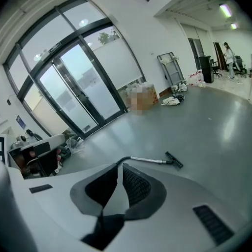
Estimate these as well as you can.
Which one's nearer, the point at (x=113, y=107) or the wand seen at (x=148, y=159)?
The wand seen at (x=148, y=159) sits closer.
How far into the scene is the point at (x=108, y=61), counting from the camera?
1.43 m from the camera.
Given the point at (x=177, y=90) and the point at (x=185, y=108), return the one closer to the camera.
It looks like the point at (x=185, y=108) is nearer.
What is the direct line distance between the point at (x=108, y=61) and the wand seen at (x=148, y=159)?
Straight line: 2.15 m.
